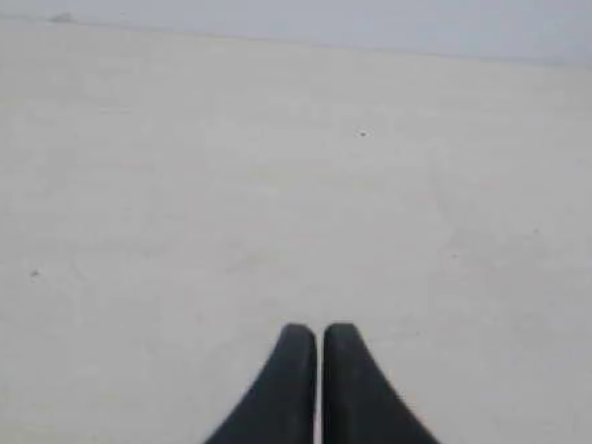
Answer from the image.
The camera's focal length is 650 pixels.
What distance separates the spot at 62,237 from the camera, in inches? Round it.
16 in

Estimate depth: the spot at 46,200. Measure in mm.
444 mm

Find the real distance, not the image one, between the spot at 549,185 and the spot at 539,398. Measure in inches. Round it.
9 in

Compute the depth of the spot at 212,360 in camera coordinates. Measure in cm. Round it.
34 cm

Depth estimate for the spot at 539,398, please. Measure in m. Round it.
0.34 m

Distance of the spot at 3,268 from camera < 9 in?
no

